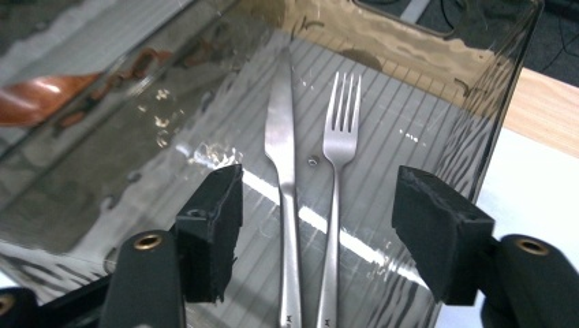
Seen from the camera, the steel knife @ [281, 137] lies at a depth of 20.9 cm.
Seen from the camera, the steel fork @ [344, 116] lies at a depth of 21.7 cm.
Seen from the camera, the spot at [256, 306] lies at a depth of 16.5 cm.
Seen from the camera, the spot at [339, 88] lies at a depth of 23.1 cm.
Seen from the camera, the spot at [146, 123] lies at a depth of 16.6 cm.
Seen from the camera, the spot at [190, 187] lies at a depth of 19.5 cm.
